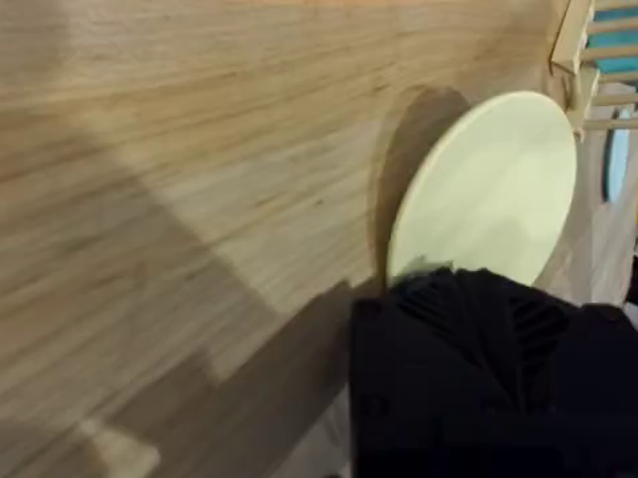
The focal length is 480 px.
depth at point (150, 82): 10 cm.
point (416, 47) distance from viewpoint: 19 cm.
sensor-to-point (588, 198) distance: 50 cm.
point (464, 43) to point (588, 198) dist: 35 cm.
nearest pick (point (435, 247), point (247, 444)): Point (247, 444).
